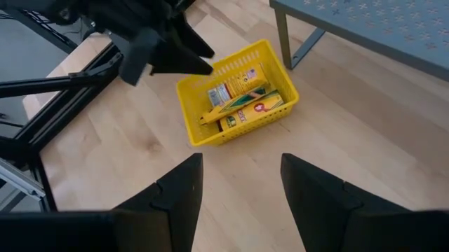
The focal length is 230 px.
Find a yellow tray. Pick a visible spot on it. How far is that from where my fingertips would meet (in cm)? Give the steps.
Where the fingertips would meet: pixel (245, 163), depth ≈ 10.9 cm
Yellow tray: pixel (236, 64), depth ≈ 35.1 cm
Ahead = object depth - fingertip depth = 35.1 - 10.9 = 24.2 cm
Right of the fingertips ≈ 0.9 cm
Down from the fingertips ≈ -11.2 cm
Distance = sqrt(ahead^2 + right^2 + down^2) = sqrt(24.2^2 + 0.9^2 + (-11.2)^2) = 26.7 cm
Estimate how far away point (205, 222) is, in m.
0.32
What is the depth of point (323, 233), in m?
0.07
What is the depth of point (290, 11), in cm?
23.9
